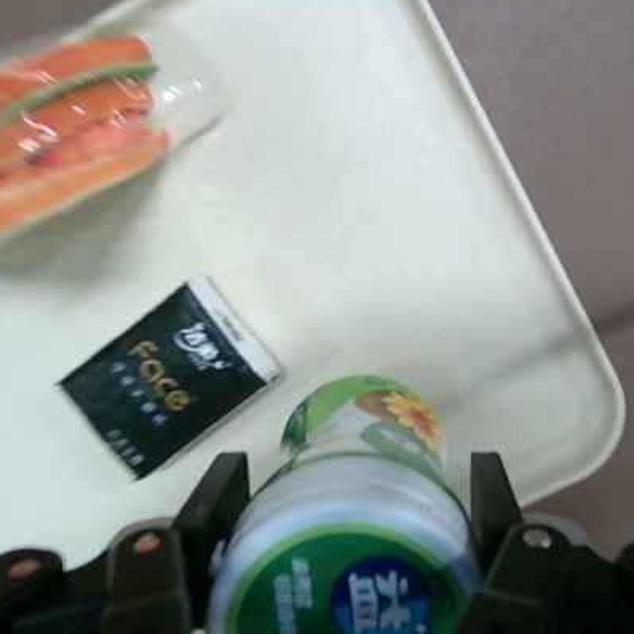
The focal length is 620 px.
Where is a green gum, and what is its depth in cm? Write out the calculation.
Position in the image: (350, 527)
Opposite edges: (243, 511), (465, 511)
Apparent size = 465 - 243 = 222 px
Real size ≈ 4.4 cm
Distance from the camera = focal length × real size / apparent size = 620 × 4.4 / 222 = 12.3 cm
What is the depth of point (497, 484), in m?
0.127
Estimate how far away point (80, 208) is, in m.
0.271
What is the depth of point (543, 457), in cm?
27.4
